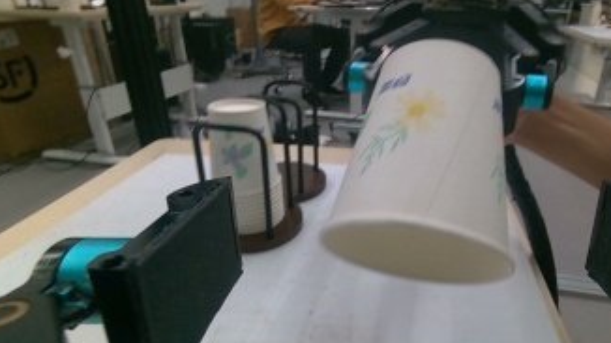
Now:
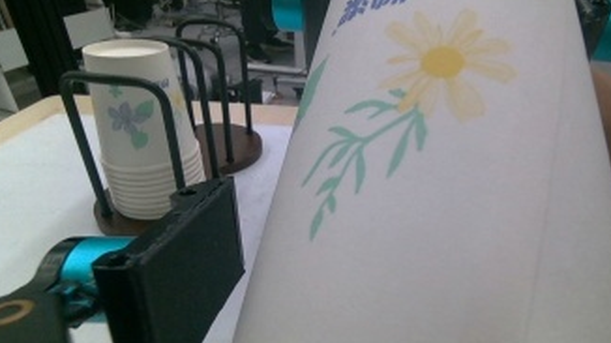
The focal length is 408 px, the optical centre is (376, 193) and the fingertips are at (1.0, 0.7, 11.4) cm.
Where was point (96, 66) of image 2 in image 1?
[217, 118]
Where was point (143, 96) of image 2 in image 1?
[246, 140]
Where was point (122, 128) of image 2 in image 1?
[230, 163]
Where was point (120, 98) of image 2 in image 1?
[230, 141]
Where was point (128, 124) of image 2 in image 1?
[234, 160]
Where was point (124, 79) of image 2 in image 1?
[235, 128]
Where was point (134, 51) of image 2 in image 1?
[241, 107]
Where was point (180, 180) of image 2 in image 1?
[268, 203]
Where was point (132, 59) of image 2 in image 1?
[241, 113]
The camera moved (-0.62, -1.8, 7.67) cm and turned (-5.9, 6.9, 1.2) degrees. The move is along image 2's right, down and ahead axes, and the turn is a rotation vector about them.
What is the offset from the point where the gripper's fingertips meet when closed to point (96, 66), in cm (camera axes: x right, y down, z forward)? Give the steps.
In image 1: (217, 118)
Lens distortion: small
Corrected for the turn = (217, 118) rotated by (5.9, -6.9, -1.2) degrees = (150, 72)
Parallax in x = 150 − 96 = 54 px
Pixels from centre = 150 − 376 = -226 px
Depth = (focal length × move right − pixels from centre × move ahead) ÷ parallax = (408 × (-0.62) − (-226) × 7.67) ÷ 54 = (-252.96 − (-1733.42)) ÷ 54 = 1480.46 ÷ 54 = 27.4 cm
Right of the camera ≈ -19.0 cm
Down from the camera ≈ -8.6 cm
Offset = (right, down, depth) − fingertips = (-19.0, -8.6, 27.4) − (1.0, 0.7, 11.4) = (-20.0, -9.3, 16.0) cm
Between the fingers? no
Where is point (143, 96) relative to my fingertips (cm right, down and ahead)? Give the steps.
In image 1: (246, 140)
Lens distortion: small
Corrected for the turn = (246, 140) rotated by (5.9, -6.9, -1.2) degrees = (185, 96)
Parallax in x = 185 − 143 = 42 px
Pixels from centre = 185 − 376 = -191 px
Depth = (focal length × move right − pixels from centre × move ahead) ÷ parallax = (408 × (-0.62) − (-191) × 7.67) ÷ 42 = (-252.96 − (-1464.97)) ÷ 42 = 1212.01 ÷ 42 = 28.9 cm
Right of the camera ≈ -16.7 cm
Down from the camera ≈ -6.9 cm
Offset = (right, down, depth) − fingertips = (-16.7, -6.9, 28.9) − (1.0, 0.7, 11.4) = (-17.7, -7.6, 17.5) cm
Between the fingers? no
